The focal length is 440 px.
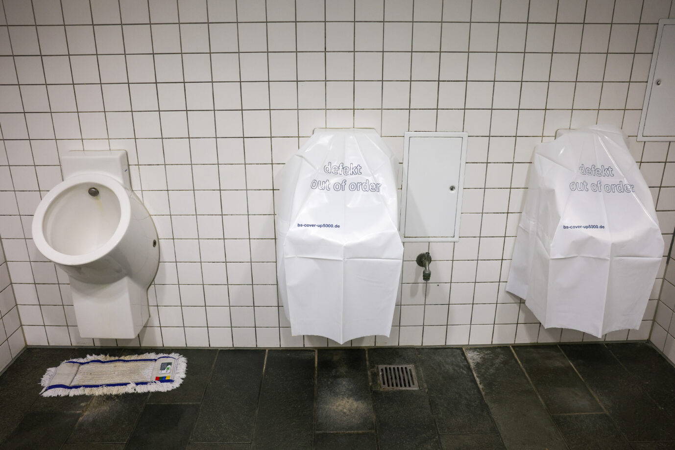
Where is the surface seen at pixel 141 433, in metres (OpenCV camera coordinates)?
(-0.82, 0.87, 1.85)

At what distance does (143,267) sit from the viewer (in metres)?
2.10

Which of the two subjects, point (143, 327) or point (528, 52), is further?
point (143, 327)

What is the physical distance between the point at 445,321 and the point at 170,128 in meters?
1.71

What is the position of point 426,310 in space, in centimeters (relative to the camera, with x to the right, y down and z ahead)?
(48, 46, 235)

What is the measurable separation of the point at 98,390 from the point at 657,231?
2579mm

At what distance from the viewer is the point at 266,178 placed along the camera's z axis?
2.11 meters

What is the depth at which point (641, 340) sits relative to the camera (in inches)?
96.3

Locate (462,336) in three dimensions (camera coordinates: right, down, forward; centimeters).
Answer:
(68, 61, 241)

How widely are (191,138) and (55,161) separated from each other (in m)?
0.66

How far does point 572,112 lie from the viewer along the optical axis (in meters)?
2.07

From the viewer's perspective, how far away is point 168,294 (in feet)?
7.55

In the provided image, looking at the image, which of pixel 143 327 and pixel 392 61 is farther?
pixel 143 327

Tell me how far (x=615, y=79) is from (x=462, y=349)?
4.99 feet

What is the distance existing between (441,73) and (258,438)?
5.81 feet

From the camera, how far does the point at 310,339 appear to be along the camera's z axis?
93.5 inches

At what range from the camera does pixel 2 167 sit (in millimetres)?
2100

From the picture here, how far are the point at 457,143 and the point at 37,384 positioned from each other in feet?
7.61

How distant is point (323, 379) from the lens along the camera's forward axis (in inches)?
84.7

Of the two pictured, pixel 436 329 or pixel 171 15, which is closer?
pixel 171 15

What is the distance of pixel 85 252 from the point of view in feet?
6.67
